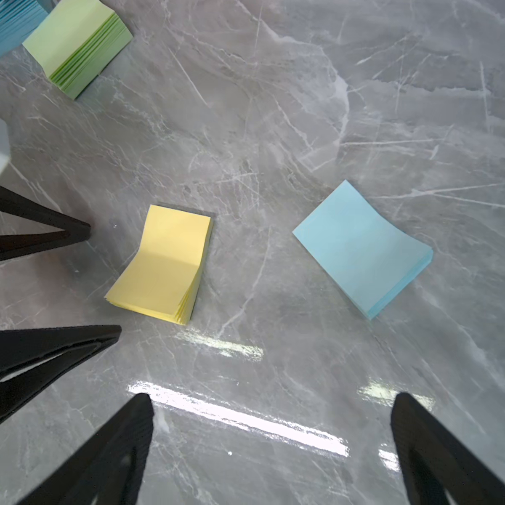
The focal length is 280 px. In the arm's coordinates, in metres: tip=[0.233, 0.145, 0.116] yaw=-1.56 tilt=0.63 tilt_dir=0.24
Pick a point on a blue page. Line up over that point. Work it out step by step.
Blue page: at (369, 256)
Where the gripper would land: (298, 347)
Error right in the image ≈ 0.049 m
Error up in the image ≈ 0.058 m
Image right, in the arm's axes = (cos(yaw), sin(yaw)) = (cos(-1.56), sin(-1.56)) = (0.011, -1.000)
Image up, in the arm's axes = (-sin(yaw), cos(yaw)) = (1.000, 0.011)
Move = error right × image right + error up × image up = 0.049 × (0.011, -1.000) + 0.058 × (1.000, 0.011) = (0.059, -0.048) m
New position = tip + move = (0.233, 0.145) + (0.059, -0.048) = (0.292, 0.097) m
Distance to move = √(0.059² + (-0.048)²) = 0.076 m
Lined up to begin with (within 0.02 m)? 0.076 ≥ 0.02, so no
